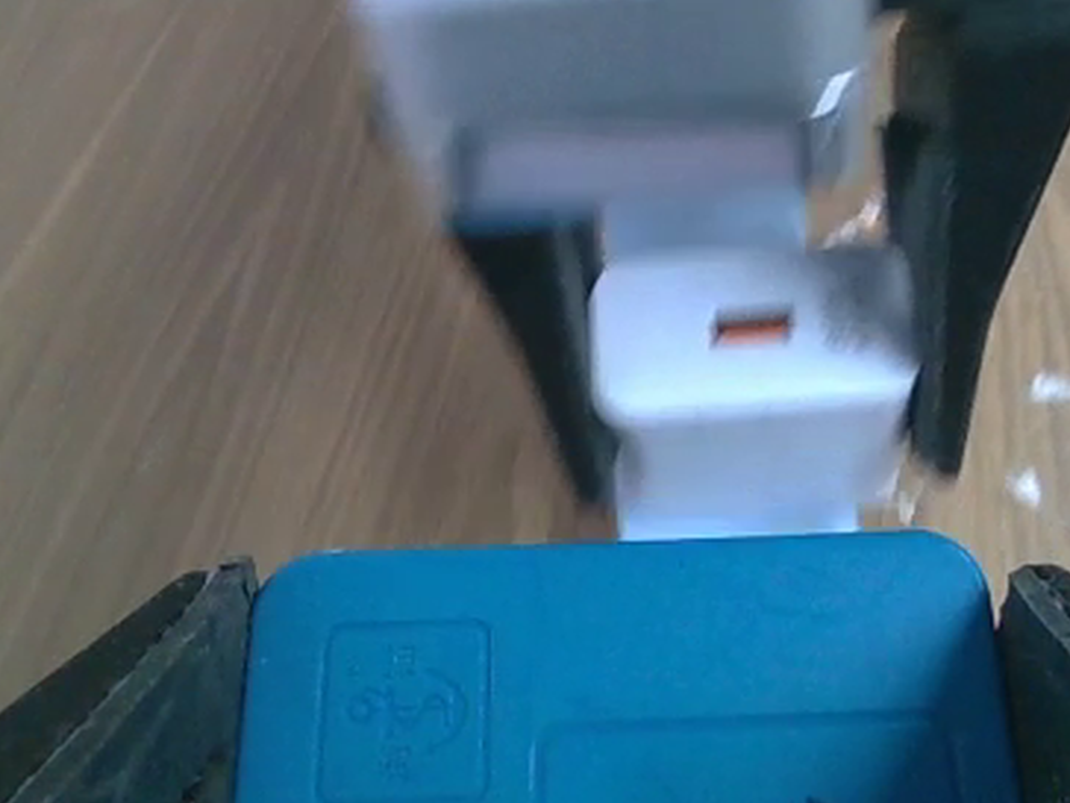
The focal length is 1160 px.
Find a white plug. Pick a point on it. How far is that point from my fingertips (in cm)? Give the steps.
Where the fingertips would meet: pixel (633, 646), depth ≈ 9.5 cm
White plug: pixel (756, 369), depth ≈ 17.7 cm
Forward = object depth − fingertip depth = 17.7 − 9.5 = 8.2 cm
Right of the fingertips ≈ 1.9 cm
Down from the fingertips ≈ -1.3 cm
Total distance = √(forward² + right² + down²) = √(8.2² + 1.9² + (-1.3)²) = 8.5 cm
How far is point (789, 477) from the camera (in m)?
0.195
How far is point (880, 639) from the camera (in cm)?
9.1
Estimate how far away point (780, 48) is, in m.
0.090
